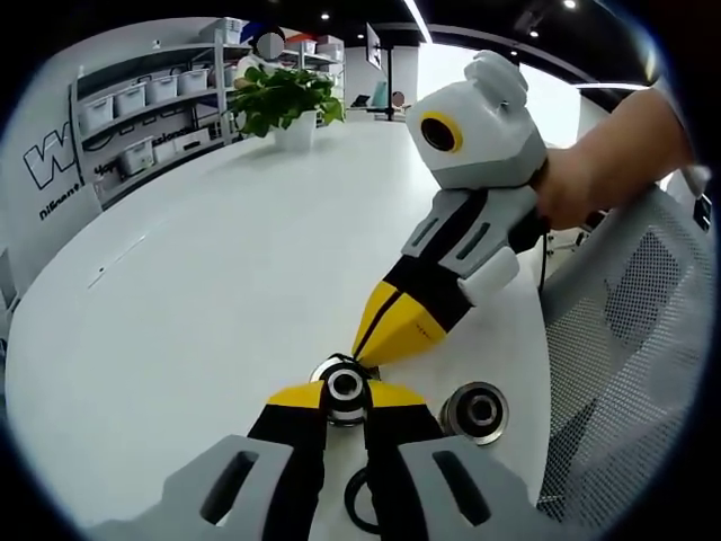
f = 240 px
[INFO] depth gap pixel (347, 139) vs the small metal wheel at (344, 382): 0.68 m
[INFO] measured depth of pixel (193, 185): 0.48 m
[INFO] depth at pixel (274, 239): 0.27 m
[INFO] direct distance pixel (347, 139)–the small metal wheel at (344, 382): 0.89 m
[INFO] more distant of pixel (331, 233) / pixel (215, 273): pixel (331, 233)
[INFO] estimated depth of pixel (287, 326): 0.18 m
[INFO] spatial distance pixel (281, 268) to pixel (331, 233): 0.08 m
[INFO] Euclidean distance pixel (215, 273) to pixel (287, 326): 0.11 m
